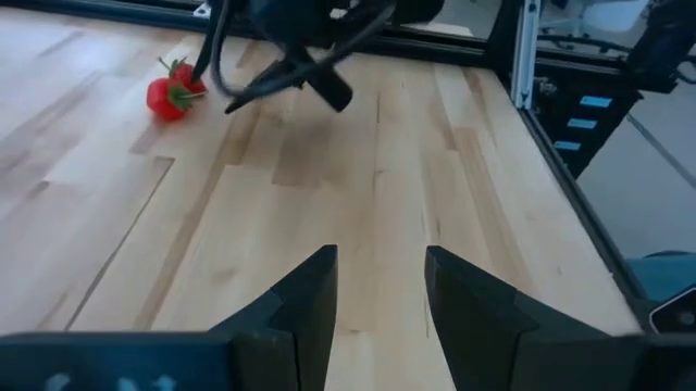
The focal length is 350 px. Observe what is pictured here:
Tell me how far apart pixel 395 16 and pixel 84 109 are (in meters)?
0.308

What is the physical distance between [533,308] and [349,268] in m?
0.186

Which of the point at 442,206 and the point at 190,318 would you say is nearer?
the point at 190,318

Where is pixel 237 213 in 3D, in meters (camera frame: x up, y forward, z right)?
(-0.011, 0.271, -0.087)

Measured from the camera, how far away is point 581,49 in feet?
1.840

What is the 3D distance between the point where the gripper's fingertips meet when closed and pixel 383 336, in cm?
12.3

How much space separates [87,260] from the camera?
227 mm

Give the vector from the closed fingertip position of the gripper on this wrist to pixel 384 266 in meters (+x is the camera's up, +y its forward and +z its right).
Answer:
(-0.029, 0.142, 0.014)

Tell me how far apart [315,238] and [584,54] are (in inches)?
21.82

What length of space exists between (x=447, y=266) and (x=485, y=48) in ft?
1.729

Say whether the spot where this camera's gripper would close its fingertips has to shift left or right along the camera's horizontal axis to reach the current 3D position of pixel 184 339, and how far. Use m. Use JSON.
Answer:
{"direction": "left", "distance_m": 0.027}

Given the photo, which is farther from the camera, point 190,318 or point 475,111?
point 475,111

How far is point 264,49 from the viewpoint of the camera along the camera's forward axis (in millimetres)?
480

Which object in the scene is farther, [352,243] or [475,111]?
[475,111]

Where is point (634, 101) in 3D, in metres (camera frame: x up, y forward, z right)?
(0.152, 0.544, 0.443)

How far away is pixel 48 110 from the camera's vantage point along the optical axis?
33.2 centimetres

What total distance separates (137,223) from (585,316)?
322 mm

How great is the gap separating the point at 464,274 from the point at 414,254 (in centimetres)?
18.1

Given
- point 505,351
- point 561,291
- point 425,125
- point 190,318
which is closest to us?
point 505,351

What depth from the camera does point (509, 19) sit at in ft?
1.567

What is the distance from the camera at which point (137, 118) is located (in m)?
0.339

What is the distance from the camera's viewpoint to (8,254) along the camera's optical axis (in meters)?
0.224

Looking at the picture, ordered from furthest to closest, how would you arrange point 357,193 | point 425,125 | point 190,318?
point 425,125 → point 357,193 → point 190,318

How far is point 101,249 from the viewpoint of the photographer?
234 millimetres

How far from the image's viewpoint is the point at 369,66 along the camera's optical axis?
1.584ft

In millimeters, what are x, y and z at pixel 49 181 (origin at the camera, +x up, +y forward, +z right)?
(13, 271, -234)

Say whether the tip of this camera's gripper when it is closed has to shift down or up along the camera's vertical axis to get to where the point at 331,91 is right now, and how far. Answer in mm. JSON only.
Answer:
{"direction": "up", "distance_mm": 116}
